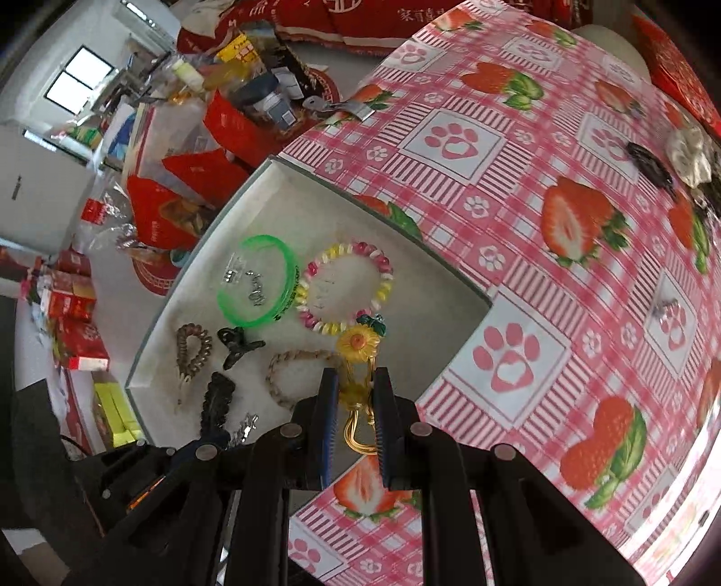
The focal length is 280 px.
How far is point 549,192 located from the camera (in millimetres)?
163

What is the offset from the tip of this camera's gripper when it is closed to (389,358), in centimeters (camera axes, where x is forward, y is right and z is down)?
(4.9, 2.2, -0.3)

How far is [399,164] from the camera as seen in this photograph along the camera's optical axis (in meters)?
0.207

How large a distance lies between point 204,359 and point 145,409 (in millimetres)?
117

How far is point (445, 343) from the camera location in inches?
6.66

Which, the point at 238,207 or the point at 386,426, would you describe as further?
the point at 238,207

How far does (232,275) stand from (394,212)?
0.145 meters

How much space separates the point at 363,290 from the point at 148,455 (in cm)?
19.5

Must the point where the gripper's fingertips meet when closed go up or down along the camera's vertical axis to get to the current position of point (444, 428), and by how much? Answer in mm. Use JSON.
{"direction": "down", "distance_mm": 43}

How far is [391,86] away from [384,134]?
83 mm

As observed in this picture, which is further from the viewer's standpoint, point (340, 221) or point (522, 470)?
point (340, 221)

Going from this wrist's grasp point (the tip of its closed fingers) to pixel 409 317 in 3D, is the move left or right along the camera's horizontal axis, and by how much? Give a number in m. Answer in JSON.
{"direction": "right", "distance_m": 0.036}

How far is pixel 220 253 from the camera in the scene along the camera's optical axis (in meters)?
0.236

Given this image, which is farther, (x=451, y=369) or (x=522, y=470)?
(x=451, y=369)

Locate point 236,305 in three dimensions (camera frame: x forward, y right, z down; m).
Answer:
(0.221, -0.099, -0.002)

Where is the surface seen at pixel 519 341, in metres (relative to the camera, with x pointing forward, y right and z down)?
(0.158, 0.109, 0.023)

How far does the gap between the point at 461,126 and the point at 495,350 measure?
0.191 meters

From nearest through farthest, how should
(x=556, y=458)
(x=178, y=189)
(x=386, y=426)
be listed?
(x=386, y=426) → (x=556, y=458) → (x=178, y=189)

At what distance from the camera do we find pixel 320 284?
0.201m

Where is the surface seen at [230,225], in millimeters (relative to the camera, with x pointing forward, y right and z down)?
(225, -110, -74)

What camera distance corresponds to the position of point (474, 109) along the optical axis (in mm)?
192

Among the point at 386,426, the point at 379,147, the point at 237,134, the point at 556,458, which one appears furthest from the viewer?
the point at 237,134

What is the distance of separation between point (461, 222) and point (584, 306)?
0.363 ft

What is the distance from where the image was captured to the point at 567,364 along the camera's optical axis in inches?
5.68

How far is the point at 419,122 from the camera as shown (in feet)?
0.686

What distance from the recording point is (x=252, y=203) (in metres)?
0.228

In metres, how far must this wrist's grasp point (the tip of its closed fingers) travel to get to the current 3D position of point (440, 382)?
0.071
